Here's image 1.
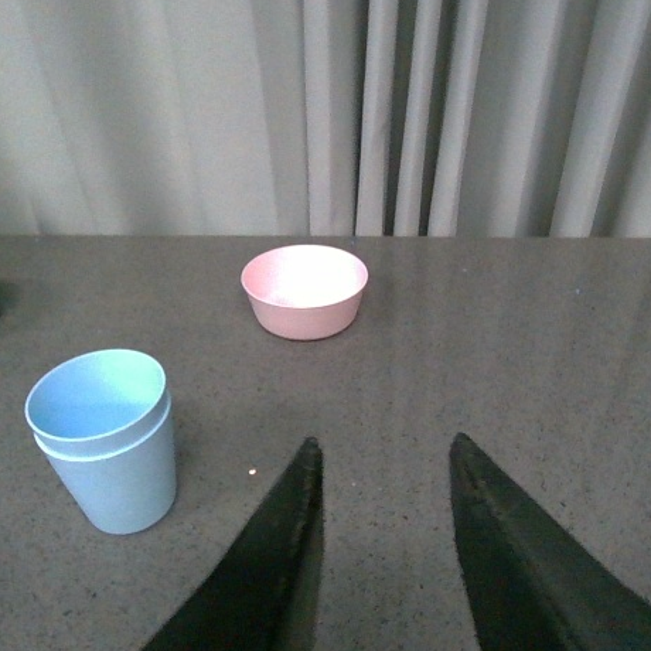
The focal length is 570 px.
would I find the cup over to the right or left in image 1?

left

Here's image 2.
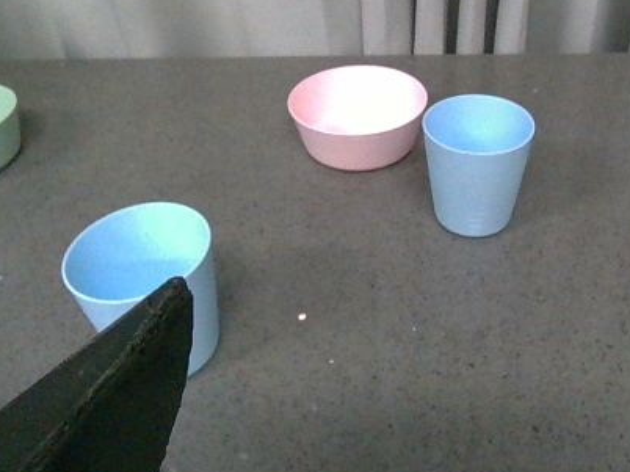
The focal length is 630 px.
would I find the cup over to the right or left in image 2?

right

